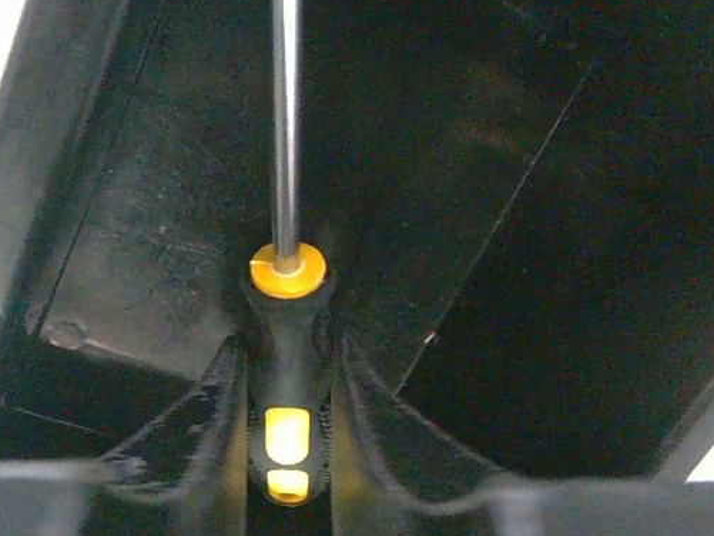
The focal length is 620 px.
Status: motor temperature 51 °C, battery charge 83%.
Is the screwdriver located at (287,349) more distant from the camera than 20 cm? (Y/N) N
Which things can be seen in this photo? A screwdriver, gripper fingers and a dark surface
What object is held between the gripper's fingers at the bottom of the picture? A screwdriver
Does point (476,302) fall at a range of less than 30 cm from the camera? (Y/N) Y
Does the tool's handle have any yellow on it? Yes, the handle has yellow parts.
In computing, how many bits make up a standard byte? Eight bits
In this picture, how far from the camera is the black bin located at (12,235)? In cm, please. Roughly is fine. approximately 8 cm
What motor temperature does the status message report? 51 °C
